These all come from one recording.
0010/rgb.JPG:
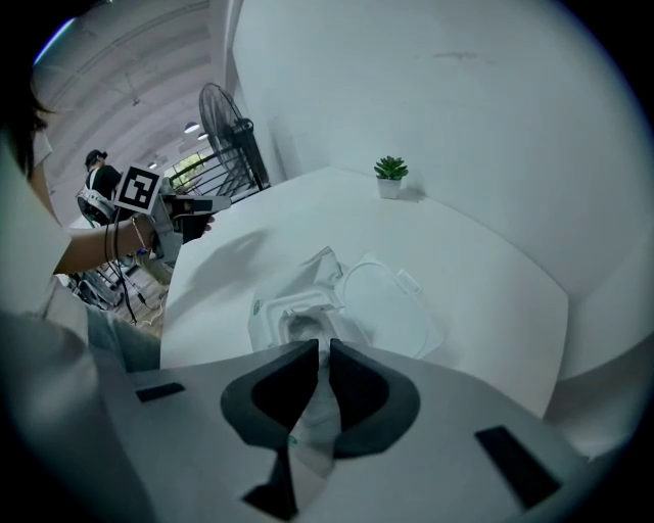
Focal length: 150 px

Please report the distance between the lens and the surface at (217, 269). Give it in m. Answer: 0.253 meters.
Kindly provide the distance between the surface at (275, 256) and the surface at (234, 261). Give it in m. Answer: 0.086 meters.
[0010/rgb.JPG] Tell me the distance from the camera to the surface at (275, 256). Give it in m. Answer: 0.250 meters.
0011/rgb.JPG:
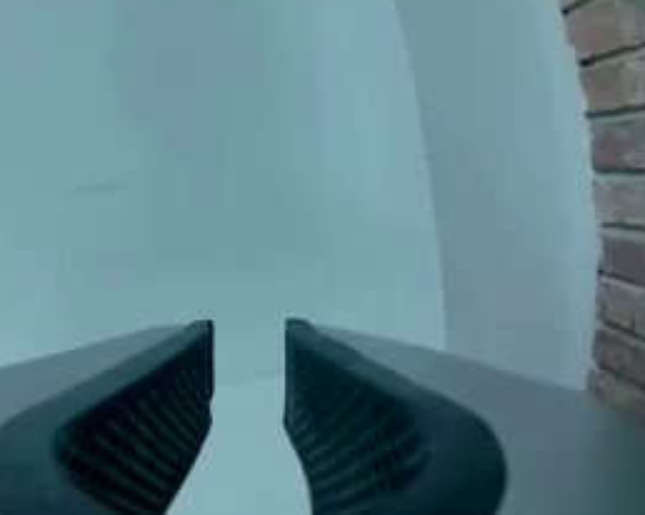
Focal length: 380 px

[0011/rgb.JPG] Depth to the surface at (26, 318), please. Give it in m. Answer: 0.448 meters.
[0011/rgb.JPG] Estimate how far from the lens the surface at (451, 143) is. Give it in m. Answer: 0.359 meters.
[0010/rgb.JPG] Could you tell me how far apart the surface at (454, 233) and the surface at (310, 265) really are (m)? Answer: 0.249 meters.
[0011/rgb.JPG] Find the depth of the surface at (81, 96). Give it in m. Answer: 0.389 meters.
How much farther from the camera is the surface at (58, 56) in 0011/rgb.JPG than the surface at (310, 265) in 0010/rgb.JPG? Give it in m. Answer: 0.199 meters.
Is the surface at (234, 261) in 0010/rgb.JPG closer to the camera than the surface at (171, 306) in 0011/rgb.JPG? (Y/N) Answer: Y.
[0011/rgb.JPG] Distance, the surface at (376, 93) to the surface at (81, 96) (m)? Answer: 0.377 meters.
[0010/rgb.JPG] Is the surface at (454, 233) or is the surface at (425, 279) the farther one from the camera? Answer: The surface at (454, 233).
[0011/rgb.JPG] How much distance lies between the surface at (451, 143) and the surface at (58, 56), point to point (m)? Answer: 0.492 meters.
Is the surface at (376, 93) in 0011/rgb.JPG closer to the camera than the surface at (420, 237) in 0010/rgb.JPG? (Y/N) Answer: N.
